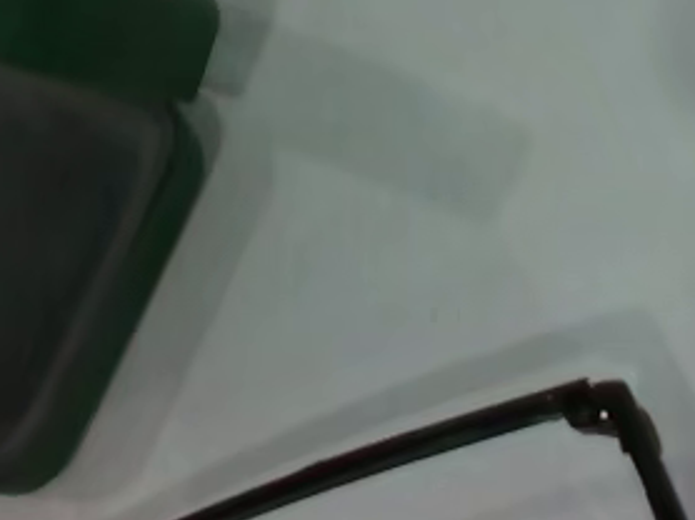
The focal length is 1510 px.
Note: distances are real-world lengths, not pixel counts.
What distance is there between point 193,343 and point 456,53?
0.213ft

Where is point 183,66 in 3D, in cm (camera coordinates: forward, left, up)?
(25.7, 2.8, 3.3)

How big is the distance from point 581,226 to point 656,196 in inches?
0.52

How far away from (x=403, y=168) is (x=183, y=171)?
0.04 meters

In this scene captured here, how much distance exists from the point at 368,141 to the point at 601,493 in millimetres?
68

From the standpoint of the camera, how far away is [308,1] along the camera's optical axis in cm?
26.1

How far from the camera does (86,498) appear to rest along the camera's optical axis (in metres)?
0.25

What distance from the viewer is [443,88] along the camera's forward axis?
25.3 centimetres

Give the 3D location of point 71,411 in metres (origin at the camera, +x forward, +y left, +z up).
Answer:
(0.246, 0.043, -0.024)

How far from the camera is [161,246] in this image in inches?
9.88

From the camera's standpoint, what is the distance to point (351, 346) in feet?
0.81

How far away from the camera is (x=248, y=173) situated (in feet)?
0.84

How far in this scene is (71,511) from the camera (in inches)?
9.76

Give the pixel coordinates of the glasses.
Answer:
(371,463)

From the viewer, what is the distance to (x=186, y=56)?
10.12 inches
